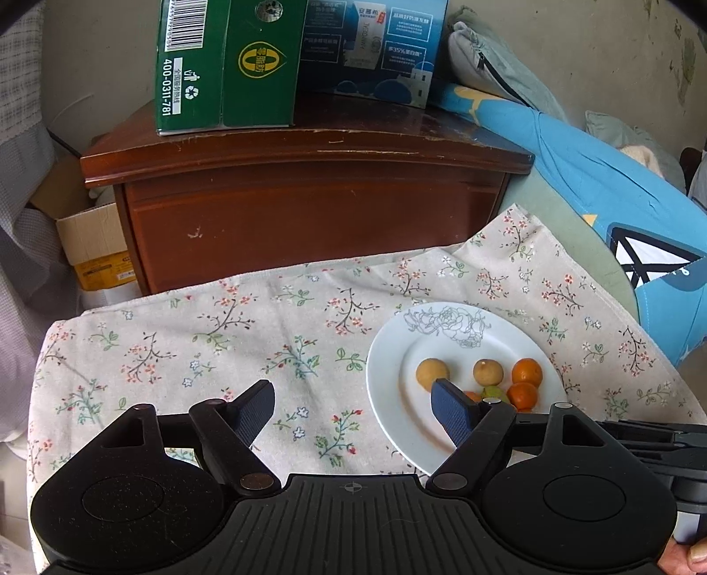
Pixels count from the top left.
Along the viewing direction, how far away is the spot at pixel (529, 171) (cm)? 36.6 centimetres.
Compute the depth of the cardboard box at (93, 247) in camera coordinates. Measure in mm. 338 millimetres.
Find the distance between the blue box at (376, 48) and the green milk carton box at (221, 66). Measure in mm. 327 millimetres.
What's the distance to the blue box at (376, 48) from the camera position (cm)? 39.0 centimetres.
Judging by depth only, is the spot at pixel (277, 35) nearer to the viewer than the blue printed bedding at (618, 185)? Yes.
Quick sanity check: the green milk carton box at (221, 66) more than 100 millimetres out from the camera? Yes.
